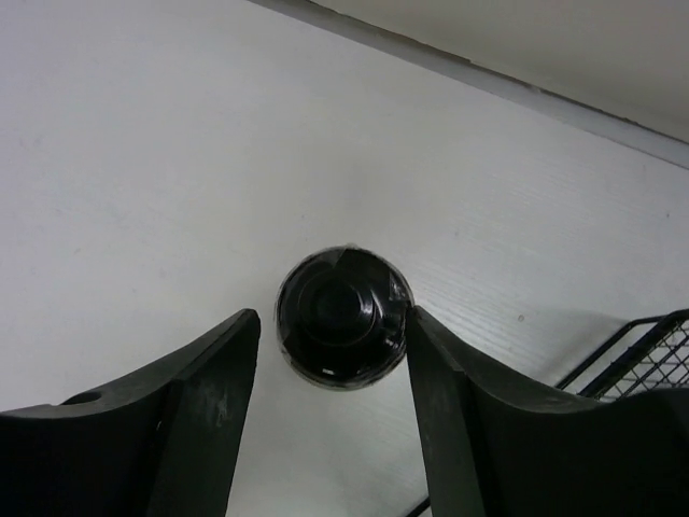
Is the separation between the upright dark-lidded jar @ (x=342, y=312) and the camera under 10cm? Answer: no
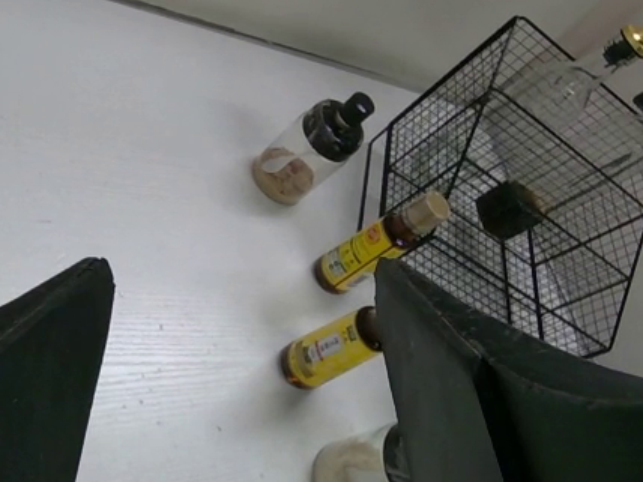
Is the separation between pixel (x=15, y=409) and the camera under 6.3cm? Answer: no
